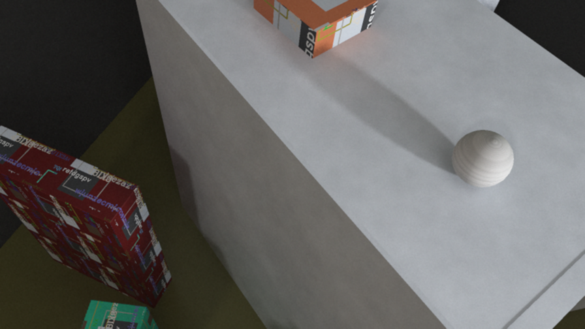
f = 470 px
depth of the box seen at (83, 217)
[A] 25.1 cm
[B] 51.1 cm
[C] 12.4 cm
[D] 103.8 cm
B
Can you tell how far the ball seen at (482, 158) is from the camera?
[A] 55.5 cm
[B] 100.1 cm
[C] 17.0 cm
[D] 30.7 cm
D
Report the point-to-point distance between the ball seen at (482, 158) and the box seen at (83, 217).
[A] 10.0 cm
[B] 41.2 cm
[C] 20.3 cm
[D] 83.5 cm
B
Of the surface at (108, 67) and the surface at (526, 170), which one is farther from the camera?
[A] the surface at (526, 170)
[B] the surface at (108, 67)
B
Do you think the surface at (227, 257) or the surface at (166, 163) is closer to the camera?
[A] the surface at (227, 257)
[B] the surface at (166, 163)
A
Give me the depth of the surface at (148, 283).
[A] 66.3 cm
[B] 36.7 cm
A
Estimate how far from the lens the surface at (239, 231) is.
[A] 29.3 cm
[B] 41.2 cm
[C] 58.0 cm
C
